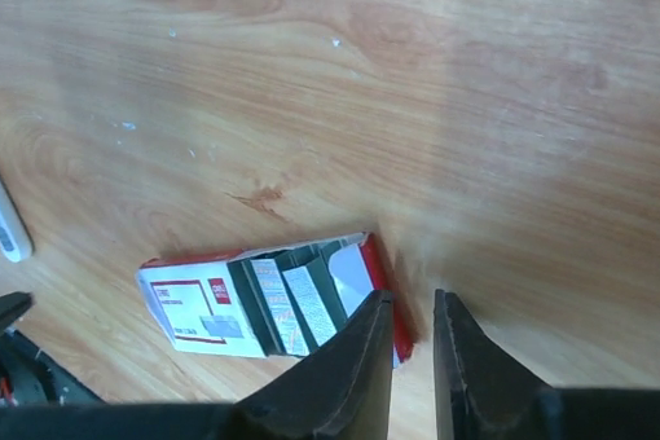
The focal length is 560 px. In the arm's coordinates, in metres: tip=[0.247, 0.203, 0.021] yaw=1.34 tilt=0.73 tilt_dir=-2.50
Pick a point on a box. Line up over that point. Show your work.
Box: at (263, 302)
Where the gripper would land: (412, 286)
Offset right in the picture ≈ -0.055 m
Offset up in the picture ≈ -0.019 m
Picture right, in the arm's axes = (cos(yaw), sin(yaw)) = (cos(1.34), sin(1.34)) = (0.229, 0.973)
Picture up, in the arm's axes = (-sin(yaw), cos(yaw)) = (-0.973, 0.229)
Move = offset right × picture right + offset up × picture up = -0.055 × (0.229, 0.973) + (-0.019) × (-0.973, 0.229) = (0.006, -0.058) m
Goal = tip + move = (0.247, 0.203) + (0.006, -0.058) = (0.253, 0.145) m
Length of the move = √(0.006² + (-0.058)²) = 0.058 m
Lined up before the move (within 0.02 m)? 0.058 ≥ 0.02, so no
